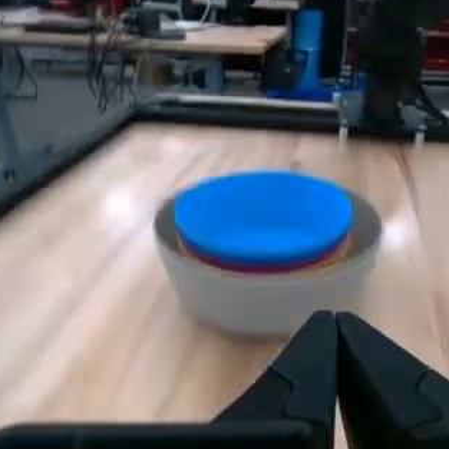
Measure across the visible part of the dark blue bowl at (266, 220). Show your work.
True size ≈ 11.6 cm
Opposite edges: (175, 219), (352, 219)
Apparent size = 352 − 175 = 177 px
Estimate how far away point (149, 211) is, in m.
0.445
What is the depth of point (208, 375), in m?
0.272
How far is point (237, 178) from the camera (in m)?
0.356
